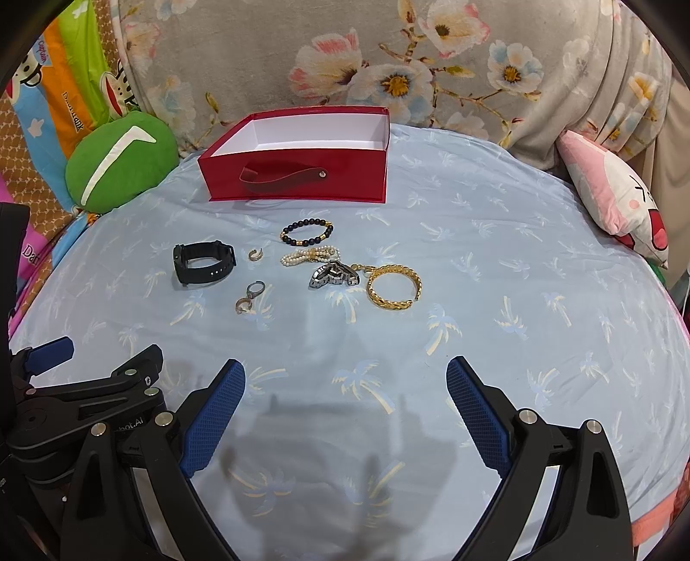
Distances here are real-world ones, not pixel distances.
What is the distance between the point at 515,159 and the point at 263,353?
2.270 ft

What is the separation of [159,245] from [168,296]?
5.49 inches

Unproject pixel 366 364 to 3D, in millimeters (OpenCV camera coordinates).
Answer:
(17, 63, 222)

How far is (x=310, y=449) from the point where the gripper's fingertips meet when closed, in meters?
0.097

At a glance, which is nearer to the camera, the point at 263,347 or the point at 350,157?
the point at 263,347

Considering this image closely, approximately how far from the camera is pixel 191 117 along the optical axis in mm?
539

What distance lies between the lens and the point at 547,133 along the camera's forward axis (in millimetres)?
476

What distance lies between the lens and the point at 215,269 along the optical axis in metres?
0.277

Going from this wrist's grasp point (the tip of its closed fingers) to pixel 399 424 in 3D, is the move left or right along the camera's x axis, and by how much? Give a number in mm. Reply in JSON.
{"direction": "right", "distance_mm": 39}

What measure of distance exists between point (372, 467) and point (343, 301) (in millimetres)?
159

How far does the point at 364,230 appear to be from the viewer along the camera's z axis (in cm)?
35.6

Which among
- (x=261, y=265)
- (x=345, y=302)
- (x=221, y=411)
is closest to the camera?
(x=221, y=411)

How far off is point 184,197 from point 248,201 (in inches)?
7.35

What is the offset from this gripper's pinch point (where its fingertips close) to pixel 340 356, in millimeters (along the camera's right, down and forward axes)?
(-7, 21, 98)

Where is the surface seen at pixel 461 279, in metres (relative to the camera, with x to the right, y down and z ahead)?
(0.133, -0.012, 0.291)

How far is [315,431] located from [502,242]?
34.9 cm

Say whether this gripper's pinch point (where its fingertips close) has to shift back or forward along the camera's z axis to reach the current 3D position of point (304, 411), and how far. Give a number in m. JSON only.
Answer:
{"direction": "forward", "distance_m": 0.064}

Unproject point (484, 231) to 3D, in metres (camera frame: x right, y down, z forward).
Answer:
(0.208, -0.089, 0.362)

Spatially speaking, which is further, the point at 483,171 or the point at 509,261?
the point at 483,171

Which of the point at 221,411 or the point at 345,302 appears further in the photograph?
the point at 345,302

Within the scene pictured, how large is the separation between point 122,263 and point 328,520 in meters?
0.453

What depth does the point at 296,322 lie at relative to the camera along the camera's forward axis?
253 millimetres

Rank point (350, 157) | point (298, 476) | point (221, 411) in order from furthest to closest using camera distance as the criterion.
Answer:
point (350, 157), point (298, 476), point (221, 411)

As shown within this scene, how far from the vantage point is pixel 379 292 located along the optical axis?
0.278 meters

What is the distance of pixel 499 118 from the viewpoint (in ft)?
1.713

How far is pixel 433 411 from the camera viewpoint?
19.1 cm

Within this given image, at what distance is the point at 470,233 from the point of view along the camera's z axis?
0.357 meters
